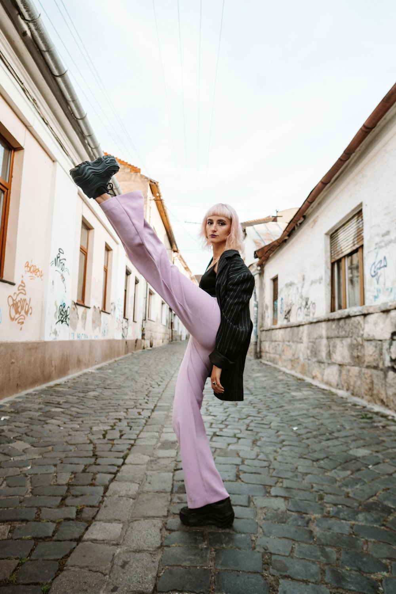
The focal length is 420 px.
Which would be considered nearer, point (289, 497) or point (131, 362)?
point (289, 497)

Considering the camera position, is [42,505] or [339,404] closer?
[42,505]

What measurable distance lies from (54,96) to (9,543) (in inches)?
273

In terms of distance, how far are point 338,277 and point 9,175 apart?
237 inches

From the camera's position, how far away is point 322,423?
15.5 feet

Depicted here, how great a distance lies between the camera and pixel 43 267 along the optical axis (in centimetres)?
691

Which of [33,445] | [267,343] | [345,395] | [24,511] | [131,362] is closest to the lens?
[24,511]

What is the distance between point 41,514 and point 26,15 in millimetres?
5948

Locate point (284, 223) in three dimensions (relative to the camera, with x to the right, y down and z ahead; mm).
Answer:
(5255, -4482, 25516)

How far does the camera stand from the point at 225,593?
1.61 metres

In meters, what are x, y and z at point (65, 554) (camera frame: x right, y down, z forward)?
(-0.59, 1.15, 1.87)

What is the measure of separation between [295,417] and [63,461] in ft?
9.48

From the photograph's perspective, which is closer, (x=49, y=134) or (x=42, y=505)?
(x=42, y=505)

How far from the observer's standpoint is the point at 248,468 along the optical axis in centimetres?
313

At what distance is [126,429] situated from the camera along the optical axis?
4.16m

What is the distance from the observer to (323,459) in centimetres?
340

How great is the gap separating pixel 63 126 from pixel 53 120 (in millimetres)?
401

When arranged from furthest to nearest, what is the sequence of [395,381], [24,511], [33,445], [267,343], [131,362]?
1. [267,343]
2. [131,362]
3. [395,381]
4. [33,445]
5. [24,511]

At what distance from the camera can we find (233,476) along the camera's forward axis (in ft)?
9.68

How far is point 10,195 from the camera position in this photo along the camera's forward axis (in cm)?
580

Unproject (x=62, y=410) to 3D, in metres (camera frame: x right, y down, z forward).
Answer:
(-1.60, 1.34, 4.93)

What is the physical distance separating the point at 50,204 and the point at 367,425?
594cm

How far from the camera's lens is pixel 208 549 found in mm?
1934
